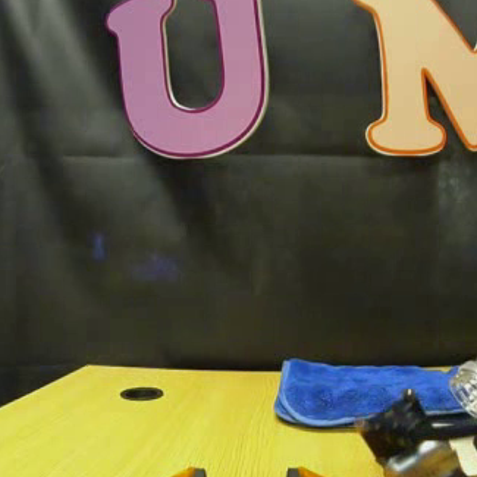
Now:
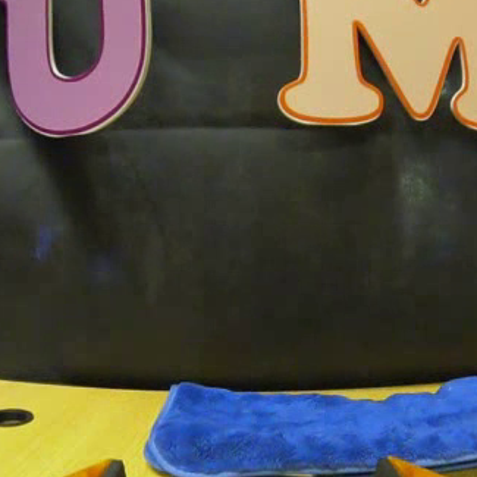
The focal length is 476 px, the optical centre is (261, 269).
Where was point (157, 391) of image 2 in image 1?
[258, 370]
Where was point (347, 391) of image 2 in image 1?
[419, 365]
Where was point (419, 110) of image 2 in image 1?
[473, 142]
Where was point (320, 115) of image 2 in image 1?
[398, 148]
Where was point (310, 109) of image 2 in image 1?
[390, 143]
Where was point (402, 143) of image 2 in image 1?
[460, 168]
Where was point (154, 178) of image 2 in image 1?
[263, 195]
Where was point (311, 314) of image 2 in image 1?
[388, 306]
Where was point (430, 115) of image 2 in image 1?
out of view
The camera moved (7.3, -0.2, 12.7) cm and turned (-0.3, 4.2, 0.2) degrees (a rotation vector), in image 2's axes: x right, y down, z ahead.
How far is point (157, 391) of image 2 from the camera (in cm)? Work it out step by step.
In image 1: (258, 370)
Lens distortion: too large to triangulate
Estimated depth ≈ 55.7 cm
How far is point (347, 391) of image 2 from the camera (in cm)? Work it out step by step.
In image 1: (419, 365)
Lens distortion: too large to triangulate
Estimated depth ≈ 54.4 cm
